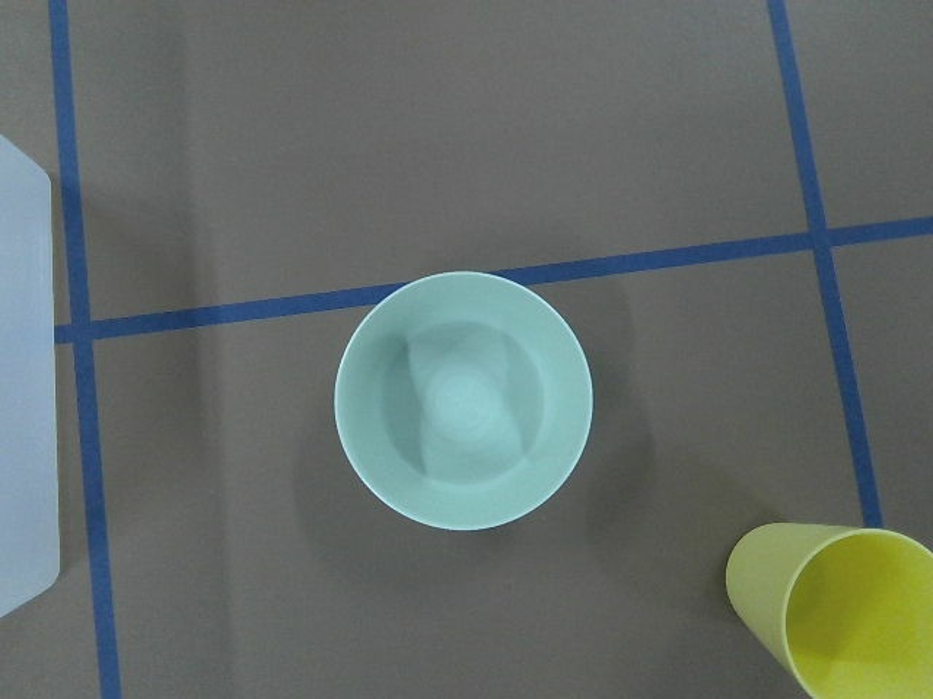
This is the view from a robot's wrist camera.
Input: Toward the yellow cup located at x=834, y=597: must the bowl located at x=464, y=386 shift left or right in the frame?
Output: Right.
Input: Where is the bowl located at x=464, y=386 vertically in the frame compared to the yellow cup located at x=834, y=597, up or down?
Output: Up.
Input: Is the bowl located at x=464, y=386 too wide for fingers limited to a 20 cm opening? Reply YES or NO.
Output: NO.
